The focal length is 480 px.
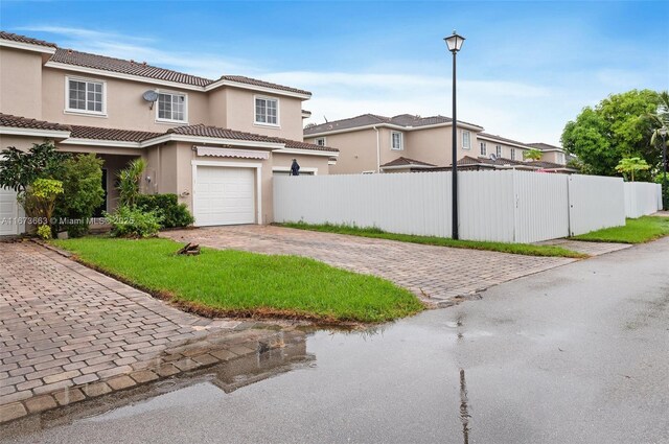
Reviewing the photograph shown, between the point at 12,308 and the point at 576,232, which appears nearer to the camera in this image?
the point at 12,308

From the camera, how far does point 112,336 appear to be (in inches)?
206

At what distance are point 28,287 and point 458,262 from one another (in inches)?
320

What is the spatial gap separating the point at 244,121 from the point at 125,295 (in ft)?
56.9

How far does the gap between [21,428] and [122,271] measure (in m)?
5.62

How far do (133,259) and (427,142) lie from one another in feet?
96.5

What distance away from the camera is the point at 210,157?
18.6 meters

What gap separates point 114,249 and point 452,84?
33.2 ft

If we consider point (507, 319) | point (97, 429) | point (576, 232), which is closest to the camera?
point (97, 429)

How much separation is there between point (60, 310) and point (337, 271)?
4.35 meters

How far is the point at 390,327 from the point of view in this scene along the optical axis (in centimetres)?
570

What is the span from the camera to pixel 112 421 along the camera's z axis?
11.2ft

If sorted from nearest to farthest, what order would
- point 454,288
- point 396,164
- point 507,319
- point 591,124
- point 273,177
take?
point 507,319
point 454,288
point 273,177
point 396,164
point 591,124

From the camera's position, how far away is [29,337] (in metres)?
5.17

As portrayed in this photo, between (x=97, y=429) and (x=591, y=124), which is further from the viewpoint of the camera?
(x=591, y=124)

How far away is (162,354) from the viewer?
4.72m

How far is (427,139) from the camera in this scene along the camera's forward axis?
36.1 metres

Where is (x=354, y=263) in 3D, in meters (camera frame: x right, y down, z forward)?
(0.43, 0.89, 10.22)

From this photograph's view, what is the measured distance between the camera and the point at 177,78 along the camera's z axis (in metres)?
23.1

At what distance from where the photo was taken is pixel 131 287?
7.67 metres

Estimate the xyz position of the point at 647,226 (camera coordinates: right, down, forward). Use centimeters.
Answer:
(1322, 18, 2022)

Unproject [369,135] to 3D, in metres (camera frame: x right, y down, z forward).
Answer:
(2.52, -6.24, 34.47)

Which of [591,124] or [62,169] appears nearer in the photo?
[62,169]
